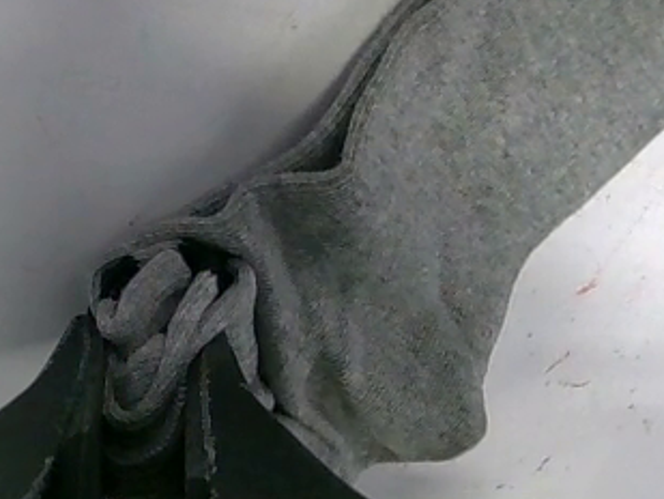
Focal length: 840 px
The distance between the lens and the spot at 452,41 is 14.9 centimetres.
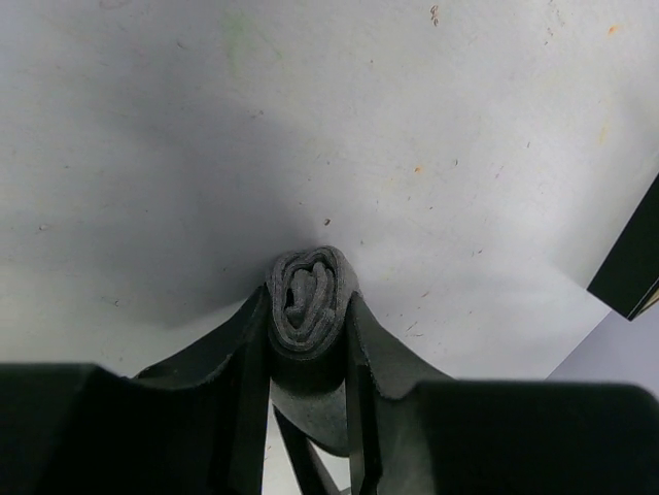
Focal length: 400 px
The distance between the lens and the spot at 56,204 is 9.7 centimetres.
